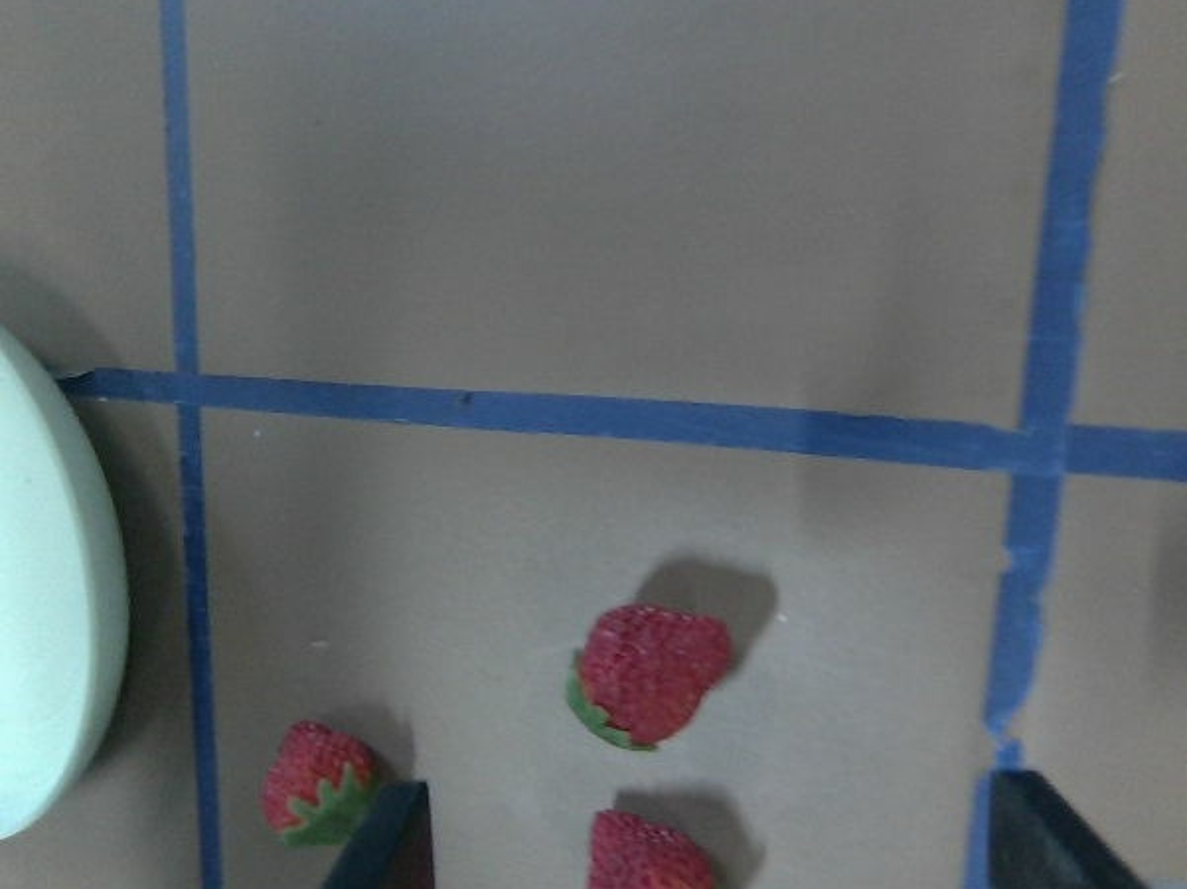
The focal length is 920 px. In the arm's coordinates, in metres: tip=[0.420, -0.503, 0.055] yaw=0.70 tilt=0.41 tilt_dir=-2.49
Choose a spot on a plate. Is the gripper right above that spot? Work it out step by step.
Plate: at (64, 583)
Spot straight below the gripper: (792, 692)
Offset right in the image: about -0.244 m
Offset up in the image: about 0.012 m
Image right, in the arm's axes = (cos(yaw), sin(yaw)) = (cos(0.70), sin(0.70)) = (0.765, 0.644)
Image up, in the arm's axes = (-sin(yaw), cos(yaw)) = (-0.644, 0.765)
Move = offset right * image right + offset up * image up = -0.244 * (0.765, 0.644) + 0.012 * (-0.644, 0.765) = (-0.194, -0.148) m
New position = tip + move = (0.420, -0.503) + (-0.194, -0.148) = (0.226, -0.651) m
Length of the move = sqrt((-0.194)^2 + (-0.148)^2) = 0.244 m
Lined up (within 0.02 m)? 0.244 >= 0.02, so no
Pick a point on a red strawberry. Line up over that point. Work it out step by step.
Red strawberry: at (322, 777)
Spot straight below the gripper: (792, 692)
Offset right in the image: about -0.125 m
Offset up in the image: about -0.032 m
Image right, in the arm's axes = (cos(yaw), sin(yaw)) = (cos(0.70), sin(0.70)) = (0.765, 0.644)
Image up, in the arm's axes = (-sin(yaw), cos(yaw)) = (-0.644, 0.765)
Move = offset right * image right + offset up * image up = -0.125 * (0.765, 0.644) + (-0.032) * (-0.644, 0.765) = (-0.075, -0.105) m
New position = tip + move = (0.420, -0.503) + (-0.075, -0.105) = (0.345, -0.608) m
Length of the move = sqrt((-0.075)^2 + (-0.105)^2) = 0.129 m
Lined up already (within 0.02 m)? 0.129 >= 0.02, so no
